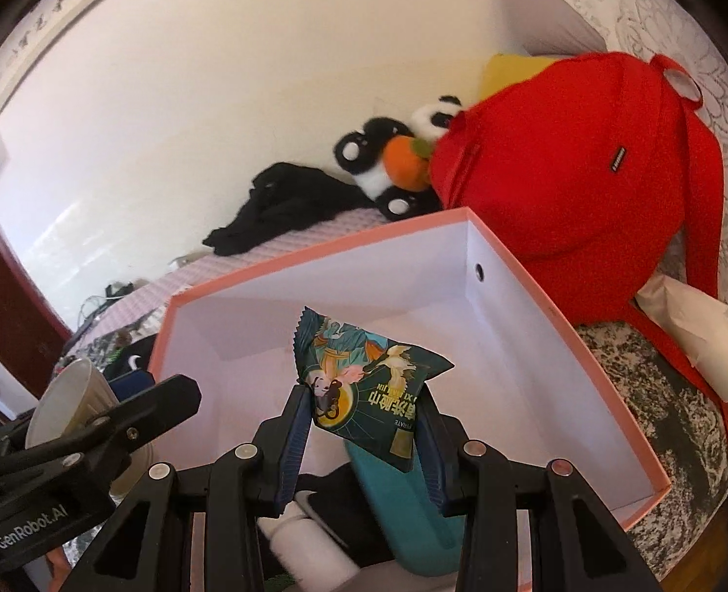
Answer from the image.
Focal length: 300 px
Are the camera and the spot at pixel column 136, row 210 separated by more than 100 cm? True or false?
False
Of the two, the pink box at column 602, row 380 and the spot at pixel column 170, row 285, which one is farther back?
spot at pixel column 170, row 285
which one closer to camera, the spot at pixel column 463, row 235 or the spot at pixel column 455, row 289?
spot at pixel column 463, row 235
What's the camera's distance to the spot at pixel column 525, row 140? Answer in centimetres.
29.8
